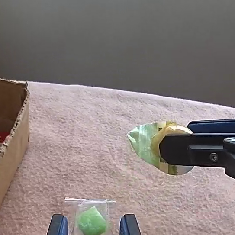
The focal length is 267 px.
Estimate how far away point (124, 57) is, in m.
0.766
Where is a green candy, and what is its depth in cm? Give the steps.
Location: (92, 223)
Edge pixels: (81, 231), (102, 216)
Size in the image = √((102 - 81)² + (231 - 216)²) = 26 px
Physical size ≈ 1.2 cm
Depth = focal length · physical size / size in the image = 267 · 1.2 / 26 = 12.3 cm
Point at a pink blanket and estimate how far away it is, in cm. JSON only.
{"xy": [107, 134], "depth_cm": 28.9}
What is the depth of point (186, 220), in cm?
22.4
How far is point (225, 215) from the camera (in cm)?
23.2
